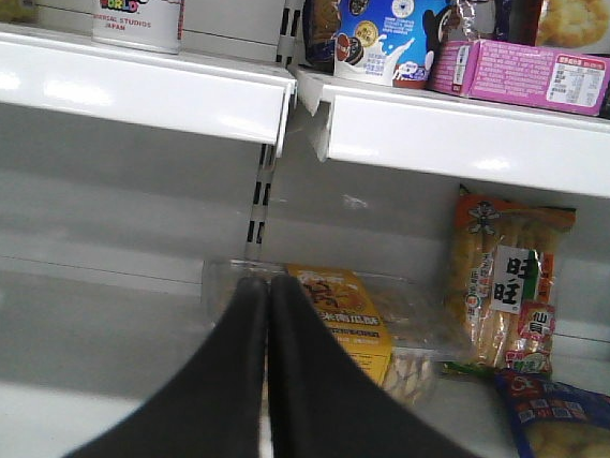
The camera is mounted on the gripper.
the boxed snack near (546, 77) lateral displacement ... 16.5cm right
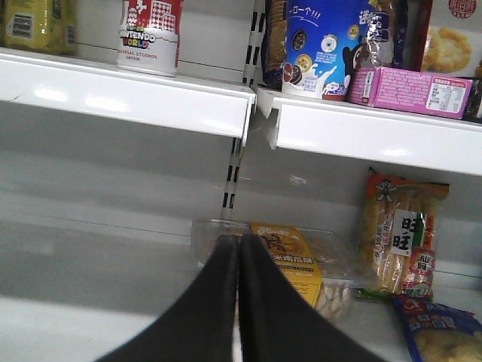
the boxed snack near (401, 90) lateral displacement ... 14.2cm right
